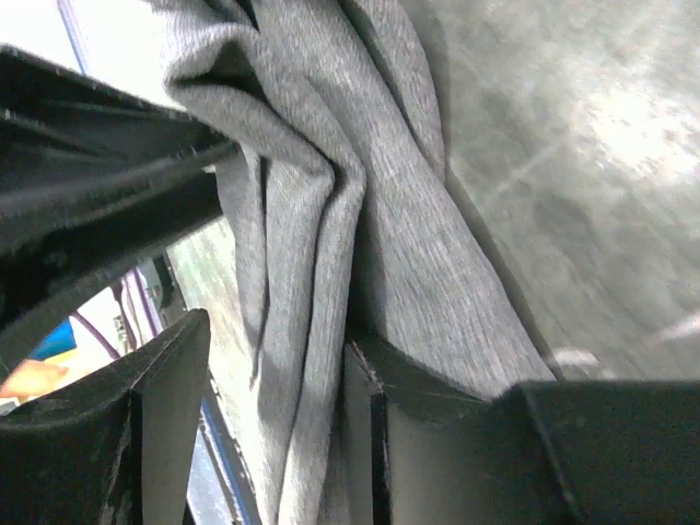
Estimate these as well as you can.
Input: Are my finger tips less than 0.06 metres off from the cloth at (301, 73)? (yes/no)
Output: No
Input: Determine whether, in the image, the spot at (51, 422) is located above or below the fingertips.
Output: Below
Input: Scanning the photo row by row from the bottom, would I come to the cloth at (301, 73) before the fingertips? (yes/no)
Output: No
